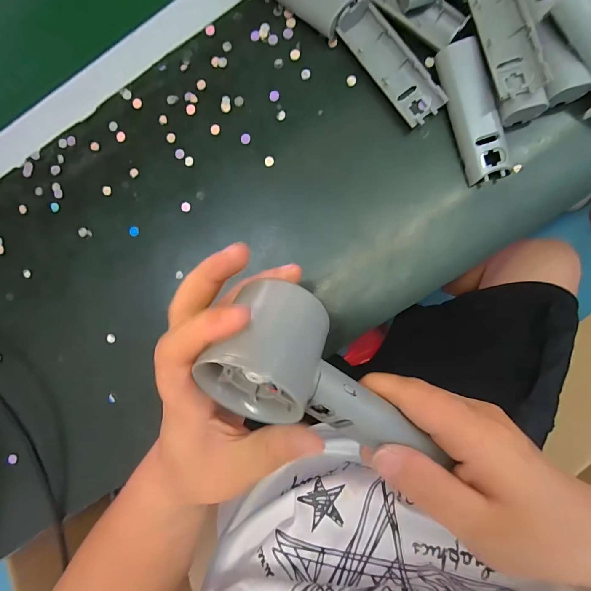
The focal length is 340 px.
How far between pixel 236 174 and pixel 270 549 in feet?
1.024

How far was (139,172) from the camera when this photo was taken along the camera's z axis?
0.309 metres

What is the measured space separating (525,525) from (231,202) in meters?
0.284

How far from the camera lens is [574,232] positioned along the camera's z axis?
1030 mm

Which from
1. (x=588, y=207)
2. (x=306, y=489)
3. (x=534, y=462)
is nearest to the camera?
(x=534, y=462)

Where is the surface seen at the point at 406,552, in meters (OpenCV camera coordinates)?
(0.083, 0.192, 0.248)

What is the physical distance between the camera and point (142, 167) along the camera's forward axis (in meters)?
0.308

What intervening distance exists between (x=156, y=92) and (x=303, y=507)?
383 millimetres

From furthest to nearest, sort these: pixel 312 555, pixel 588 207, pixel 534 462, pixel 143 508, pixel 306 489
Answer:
1. pixel 588 207
2. pixel 306 489
3. pixel 312 555
4. pixel 143 508
5. pixel 534 462

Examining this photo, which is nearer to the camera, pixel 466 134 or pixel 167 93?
pixel 466 134

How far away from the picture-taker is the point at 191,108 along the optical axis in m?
0.303

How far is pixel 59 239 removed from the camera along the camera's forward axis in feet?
1.028

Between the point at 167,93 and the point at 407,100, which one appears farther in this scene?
the point at 167,93

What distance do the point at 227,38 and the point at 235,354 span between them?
0.980 ft

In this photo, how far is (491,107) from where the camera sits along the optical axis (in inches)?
10.20

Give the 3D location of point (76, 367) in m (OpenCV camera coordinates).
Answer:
(-0.204, 0.068, 0.317)

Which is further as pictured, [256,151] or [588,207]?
[588,207]

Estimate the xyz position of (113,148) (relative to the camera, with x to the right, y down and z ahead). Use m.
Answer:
(-0.165, -0.134, 0.312)

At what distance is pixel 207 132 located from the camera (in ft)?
0.991

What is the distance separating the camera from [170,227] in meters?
0.303

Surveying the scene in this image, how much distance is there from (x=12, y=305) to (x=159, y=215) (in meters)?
0.166

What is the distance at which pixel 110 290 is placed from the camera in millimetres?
313

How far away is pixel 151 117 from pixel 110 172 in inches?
2.40
